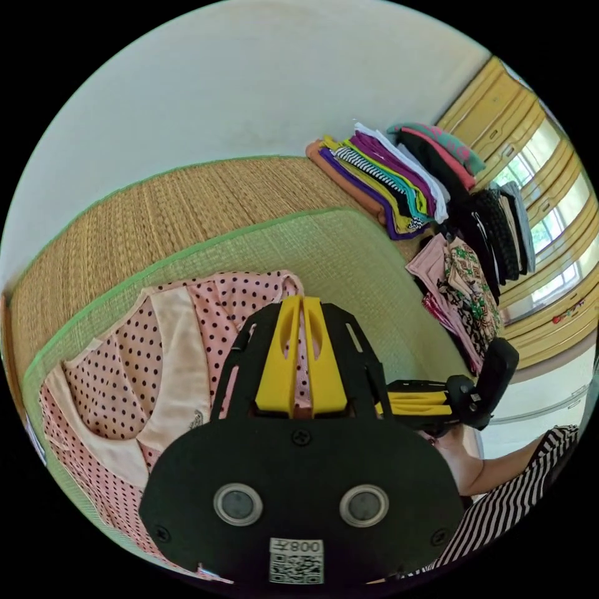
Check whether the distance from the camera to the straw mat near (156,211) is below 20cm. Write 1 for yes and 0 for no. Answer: 0
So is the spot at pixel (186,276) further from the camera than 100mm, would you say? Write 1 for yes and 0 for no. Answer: 1
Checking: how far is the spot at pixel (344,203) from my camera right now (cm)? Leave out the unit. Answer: 49.1
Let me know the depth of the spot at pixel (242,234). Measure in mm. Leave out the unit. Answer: 310
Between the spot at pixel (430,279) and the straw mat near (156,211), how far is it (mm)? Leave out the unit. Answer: 722
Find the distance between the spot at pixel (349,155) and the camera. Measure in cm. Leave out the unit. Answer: 43.1
